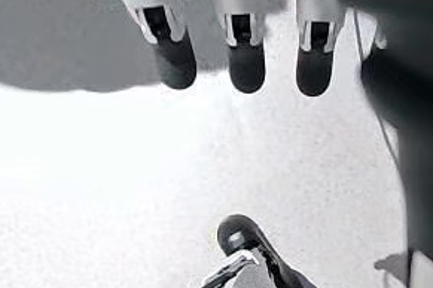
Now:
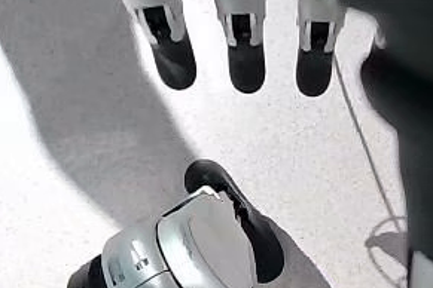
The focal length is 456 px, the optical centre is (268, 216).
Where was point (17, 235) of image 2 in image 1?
[54, 286]
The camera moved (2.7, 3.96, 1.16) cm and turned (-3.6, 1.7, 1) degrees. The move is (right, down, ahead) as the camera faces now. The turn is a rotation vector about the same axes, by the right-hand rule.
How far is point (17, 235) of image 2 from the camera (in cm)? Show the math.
In image 1: (54, 286)
Lens distortion: too large to triangulate
Estimated depth ≈ 67.5 cm
